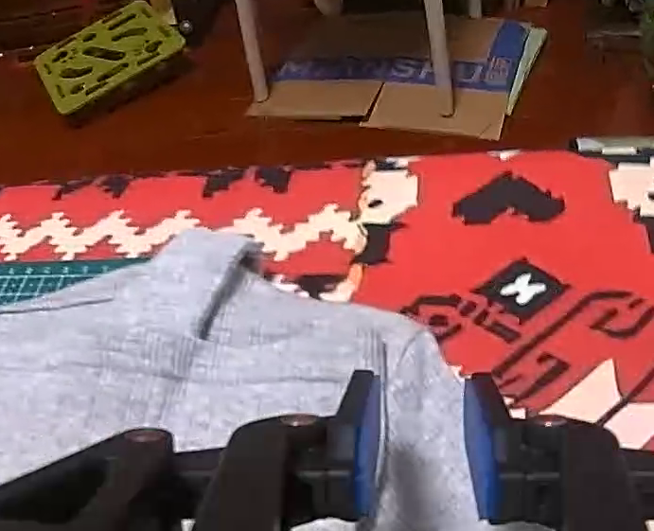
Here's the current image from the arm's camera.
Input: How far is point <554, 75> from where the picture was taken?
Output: Around 1.173 metres
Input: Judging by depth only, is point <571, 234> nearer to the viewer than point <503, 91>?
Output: Yep
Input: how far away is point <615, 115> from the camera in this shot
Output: Around 1.065 metres
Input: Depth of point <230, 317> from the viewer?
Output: Around 0.230 metres
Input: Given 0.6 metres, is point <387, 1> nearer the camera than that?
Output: Nope
